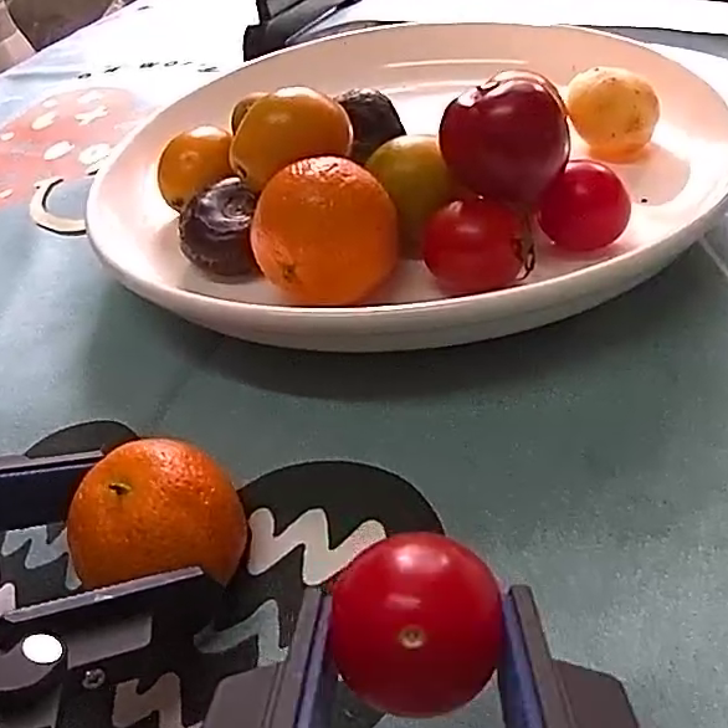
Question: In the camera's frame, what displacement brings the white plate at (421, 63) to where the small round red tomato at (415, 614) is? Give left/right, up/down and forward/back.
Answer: Left by 0.0 cm, then down by 20.6 cm, then back by 26.2 cm

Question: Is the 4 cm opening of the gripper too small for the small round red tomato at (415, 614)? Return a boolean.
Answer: False

